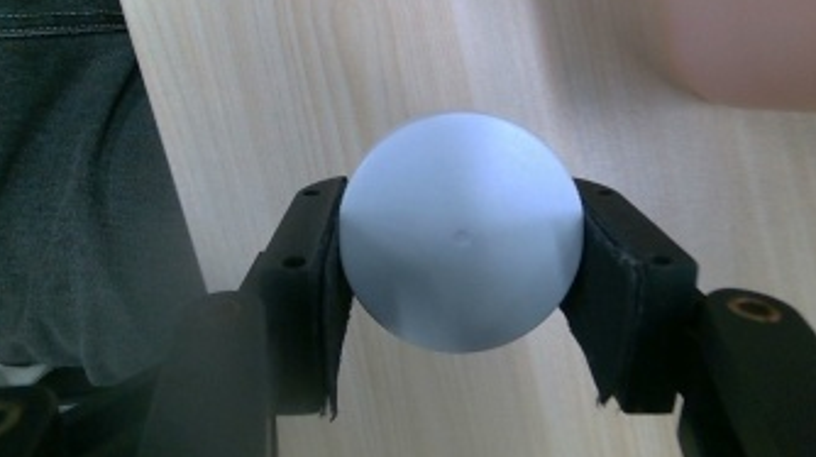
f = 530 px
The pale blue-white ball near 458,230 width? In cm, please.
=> 4.0 cm.
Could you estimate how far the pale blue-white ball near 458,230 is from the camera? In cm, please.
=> 8.6 cm.
